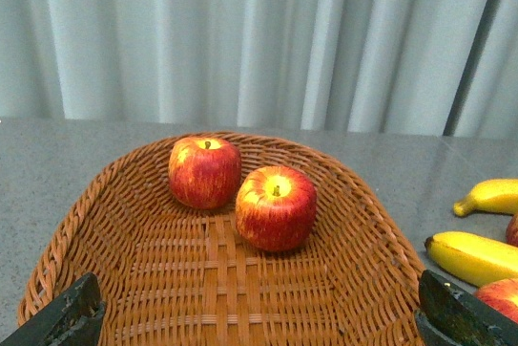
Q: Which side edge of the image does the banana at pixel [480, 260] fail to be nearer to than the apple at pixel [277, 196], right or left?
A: left
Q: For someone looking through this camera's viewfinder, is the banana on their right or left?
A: right
